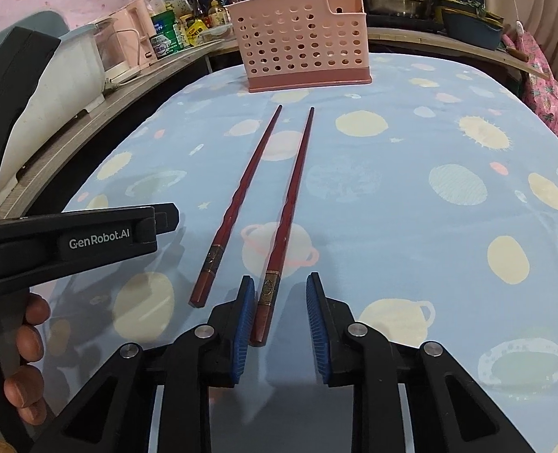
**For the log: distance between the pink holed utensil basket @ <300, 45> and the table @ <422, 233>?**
Looks like 29.0 cm.

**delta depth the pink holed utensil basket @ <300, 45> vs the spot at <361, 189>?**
11.0 cm.

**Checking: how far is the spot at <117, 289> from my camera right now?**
15.0 cm, roughly.

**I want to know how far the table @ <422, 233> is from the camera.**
Roughly 13.2 cm.

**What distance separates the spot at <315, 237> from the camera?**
Approximately 14.7 cm.

